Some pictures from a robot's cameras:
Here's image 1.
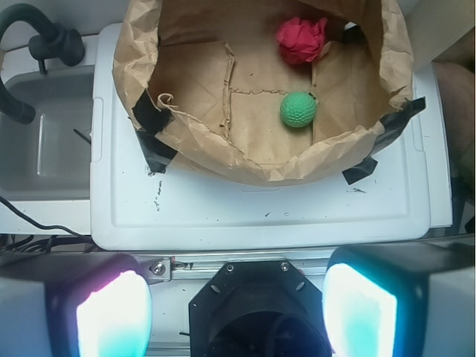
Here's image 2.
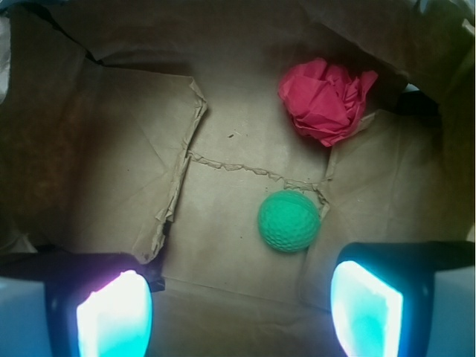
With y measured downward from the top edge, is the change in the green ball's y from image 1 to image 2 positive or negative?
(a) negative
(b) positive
(b) positive
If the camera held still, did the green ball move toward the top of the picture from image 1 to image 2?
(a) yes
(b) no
(b) no
